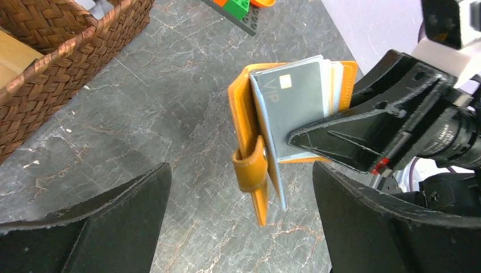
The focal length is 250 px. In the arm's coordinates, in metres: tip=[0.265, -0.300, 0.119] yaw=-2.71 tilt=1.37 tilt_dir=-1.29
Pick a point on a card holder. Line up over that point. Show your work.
Card holder: pixel (249, 158)
Spot straight below the gripper: (241, 167)
Gap right in the picture ≈ -0.004 m
Gap up in the picture ≈ 0.001 m
Picture right, in the arm's axes = (cos(yaw), sin(yaw)) = (cos(-2.71), sin(-2.71)) = (-0.908, -0.418)
Picture up, in the arm's axes = (-sin(yaw), cos(yaw)) = (0.418, -0.908)
Move = gap right × picture right + gap up × picture up = -0.004 × (-0.908, -0.418) + 0.001 × (0.418, -0.908) = (0.004, 0.001) m
Goal = tip + move = (0.265, -0.300) + (0.004, 0.001) = (0.269, -0.299) m
Distance to move = √(0.004² + 0.001²) = 0.004 m
Already lined up (within 0.02 m)? 0.004 < 0.02, so yes
